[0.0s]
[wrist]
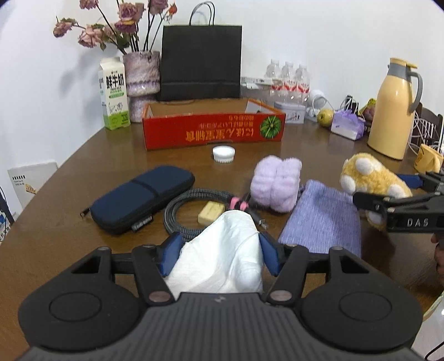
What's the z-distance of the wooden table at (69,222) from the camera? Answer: 0.219 metres
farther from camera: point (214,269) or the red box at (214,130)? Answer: the red box at (214,130)
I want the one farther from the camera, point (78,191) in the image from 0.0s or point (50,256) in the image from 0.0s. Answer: point (78,191) in the image from 0.0s
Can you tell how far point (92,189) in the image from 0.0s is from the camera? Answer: 0.289 metres
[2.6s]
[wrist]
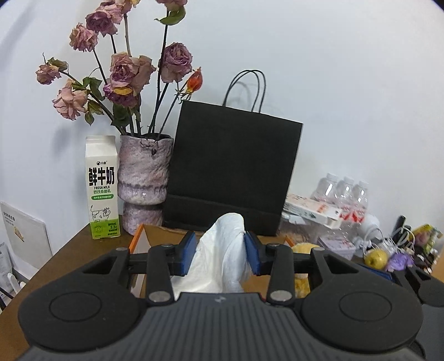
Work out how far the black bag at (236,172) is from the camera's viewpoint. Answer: 0.421 metres
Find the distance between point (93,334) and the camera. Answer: 0.036 metres
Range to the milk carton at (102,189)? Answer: 0.391 metres
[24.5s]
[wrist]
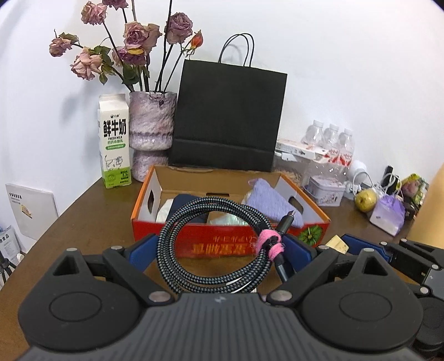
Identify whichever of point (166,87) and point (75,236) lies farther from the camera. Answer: point (166,87)
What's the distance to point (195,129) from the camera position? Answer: 0.486 metres
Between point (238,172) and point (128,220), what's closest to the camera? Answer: point (128,220)
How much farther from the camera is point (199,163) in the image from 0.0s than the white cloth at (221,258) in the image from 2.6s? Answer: 0.240 metres
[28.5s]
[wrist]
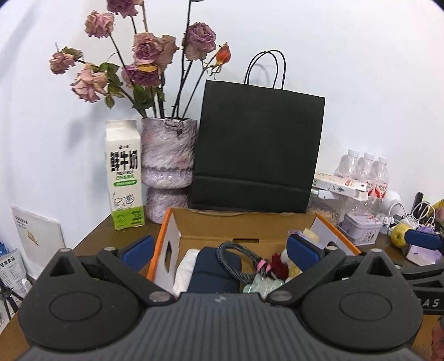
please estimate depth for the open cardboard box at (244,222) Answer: 0.419 metres
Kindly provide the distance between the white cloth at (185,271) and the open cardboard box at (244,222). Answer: 0.164 metres
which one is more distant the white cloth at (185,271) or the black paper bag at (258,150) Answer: the black paper bag
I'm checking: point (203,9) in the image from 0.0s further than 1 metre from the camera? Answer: no
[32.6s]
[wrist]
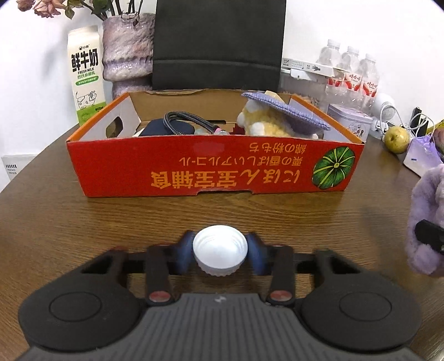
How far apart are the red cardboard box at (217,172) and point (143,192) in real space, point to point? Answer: 0.079 metres
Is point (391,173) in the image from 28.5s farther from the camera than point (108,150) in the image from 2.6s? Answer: yes
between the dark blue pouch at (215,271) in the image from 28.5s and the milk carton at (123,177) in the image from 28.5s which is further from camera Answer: the milk carton
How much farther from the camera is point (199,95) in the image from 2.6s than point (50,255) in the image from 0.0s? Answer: 0.311 metres
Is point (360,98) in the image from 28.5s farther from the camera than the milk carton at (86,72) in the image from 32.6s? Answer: yes
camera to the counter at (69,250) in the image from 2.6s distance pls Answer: 0.348 metres
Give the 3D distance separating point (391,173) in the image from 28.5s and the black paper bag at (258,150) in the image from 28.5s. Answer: 0.495 metres
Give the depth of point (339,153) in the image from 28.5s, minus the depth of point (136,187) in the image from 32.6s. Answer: 0.309 metres
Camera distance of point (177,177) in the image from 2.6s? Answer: 0.427 metres
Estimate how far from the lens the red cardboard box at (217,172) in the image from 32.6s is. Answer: 0.198 metres
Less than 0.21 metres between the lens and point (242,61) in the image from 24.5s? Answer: no
